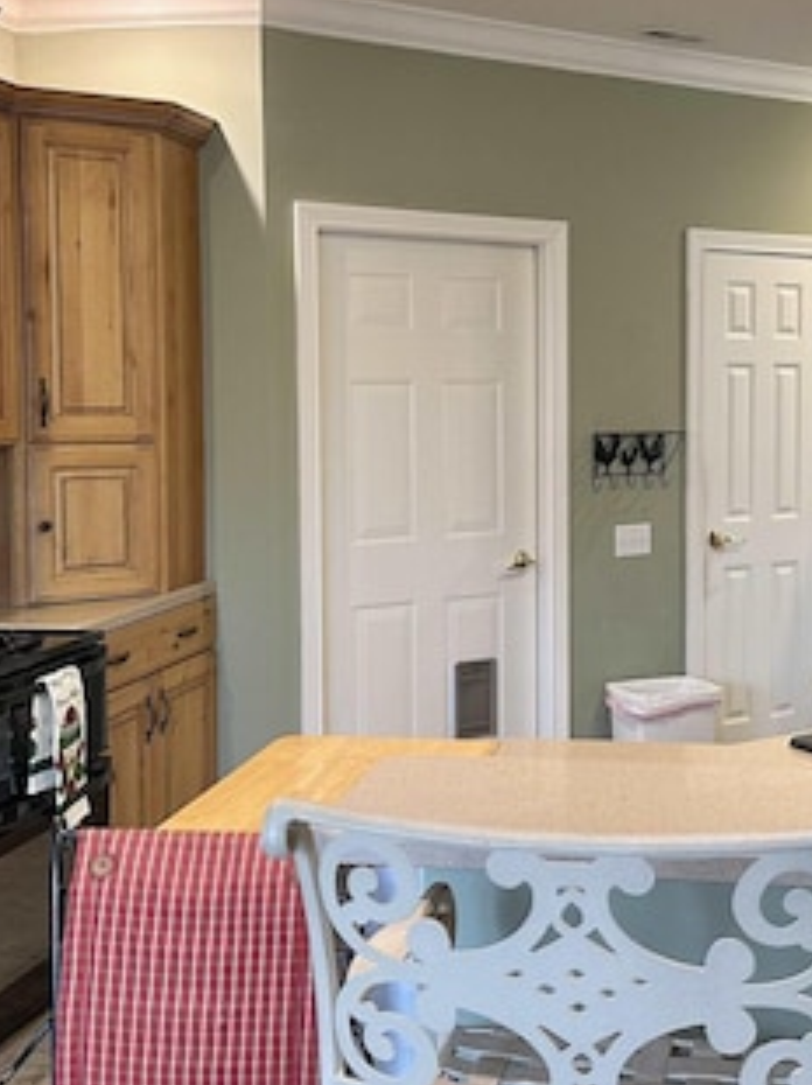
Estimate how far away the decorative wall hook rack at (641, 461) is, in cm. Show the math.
Edges: (590, 455), (681, 455)
Actual size ≈ 31.8 cm
Size in pixels = 681 - 590 = 91 px
Focal length ≈ 1550 px
Distance = focal length × actual size / size in pixels = 1550 × 31.8 / 91 = 541.6 cm
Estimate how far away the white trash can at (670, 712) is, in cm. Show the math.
Edges: (603, 701), (723, 701)
Actual size ≈ 41.4 cm
Size in pixels = 723 - 603 = 120 px
Distance = focal length × actual size / size in pixels = 1550 × 41.4 / 120 = 534.8 cm
